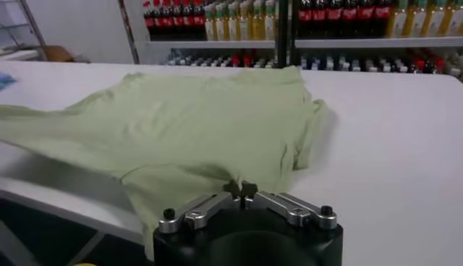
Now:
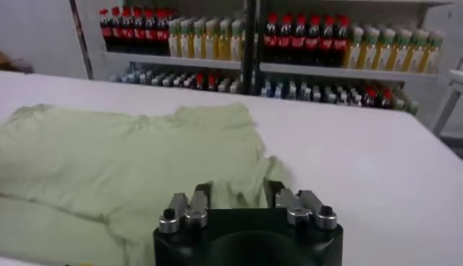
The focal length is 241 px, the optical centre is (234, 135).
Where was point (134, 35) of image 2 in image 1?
[173, 22]
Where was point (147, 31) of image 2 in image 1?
[185, 18]
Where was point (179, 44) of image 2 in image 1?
[215, 28]
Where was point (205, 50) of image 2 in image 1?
[240, 31]
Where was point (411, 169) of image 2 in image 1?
[440, 127]
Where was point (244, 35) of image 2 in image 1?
[278, 12]
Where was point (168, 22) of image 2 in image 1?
[204, 7]
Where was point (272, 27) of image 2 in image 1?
[306, 1]
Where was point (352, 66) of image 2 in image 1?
[397, 34]
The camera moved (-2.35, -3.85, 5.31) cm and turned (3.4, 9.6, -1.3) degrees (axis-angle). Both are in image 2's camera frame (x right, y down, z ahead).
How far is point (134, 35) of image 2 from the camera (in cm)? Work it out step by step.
Same point in image 1: (173, 22)
Lens distortion: small
With the camera's turn undone = (173, 22) rotated by (-3.4, -9.6, 1.3) degrees = (133, 31)
Parallax in y = 31 - 35 = -4 px, too small to triangulate
Depth ≈ 139.7 cm
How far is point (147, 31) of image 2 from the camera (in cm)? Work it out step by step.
Same point in image 1: (185, 18)
Lens distortion: small
With the camera's turn undone = (185, 18) rotated by (-3.4, -9.6, 1.3) degrees = (146, 29)
Parallax in y = 29 - 31 = -2 px, too small to triangulate
Depth ≈ 137.8 cm
